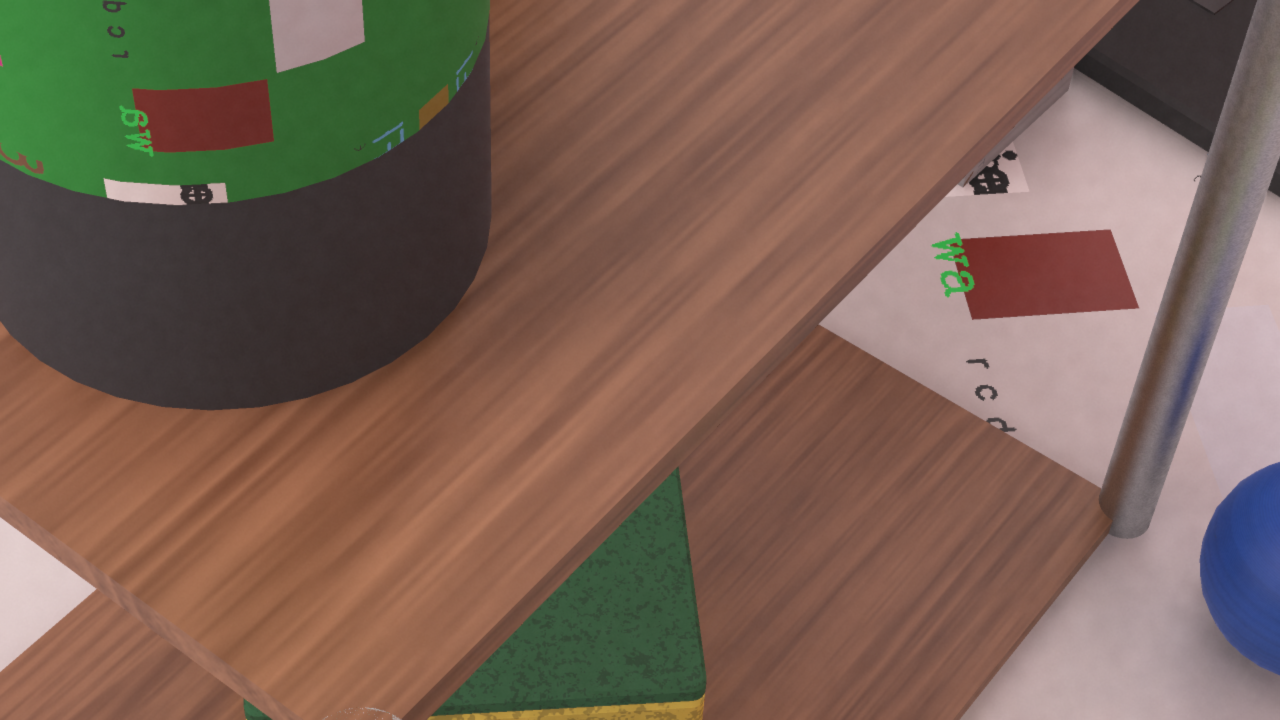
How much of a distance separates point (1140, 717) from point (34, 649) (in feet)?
0.919

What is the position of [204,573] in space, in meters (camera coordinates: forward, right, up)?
(0.292, -0.056, -0.028)

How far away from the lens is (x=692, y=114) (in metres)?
0.353

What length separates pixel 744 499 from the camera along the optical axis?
0.608m

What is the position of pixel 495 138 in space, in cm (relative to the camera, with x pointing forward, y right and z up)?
(34.8, -2.2, 3.4)

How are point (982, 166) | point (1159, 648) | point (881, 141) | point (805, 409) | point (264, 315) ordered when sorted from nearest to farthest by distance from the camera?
point (264, 315)
point (881, 141)
point (1159, 648)
point (805, 409)
point (982, 166)

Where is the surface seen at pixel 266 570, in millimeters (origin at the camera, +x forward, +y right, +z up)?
(293, -48, -27)

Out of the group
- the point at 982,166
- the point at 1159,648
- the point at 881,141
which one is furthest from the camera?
the point at 982,166

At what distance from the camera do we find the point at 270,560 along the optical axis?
0.294 m

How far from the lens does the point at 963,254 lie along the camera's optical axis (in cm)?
68.0

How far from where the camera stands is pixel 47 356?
0.312 m

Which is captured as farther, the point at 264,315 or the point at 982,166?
the point at 982,166

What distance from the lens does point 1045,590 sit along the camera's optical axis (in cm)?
59.2

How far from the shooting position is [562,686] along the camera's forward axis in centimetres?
53.5

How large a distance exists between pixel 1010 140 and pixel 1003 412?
11.0 centimetres

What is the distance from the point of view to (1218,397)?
647 mm

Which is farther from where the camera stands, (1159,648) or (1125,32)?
(1125,32)

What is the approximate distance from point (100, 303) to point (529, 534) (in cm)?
6.4

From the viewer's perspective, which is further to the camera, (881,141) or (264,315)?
(881,141)

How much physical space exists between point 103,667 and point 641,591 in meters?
0.136

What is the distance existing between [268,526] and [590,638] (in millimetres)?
253

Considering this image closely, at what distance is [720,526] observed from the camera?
602 mm

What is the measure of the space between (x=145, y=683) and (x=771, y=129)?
280mm
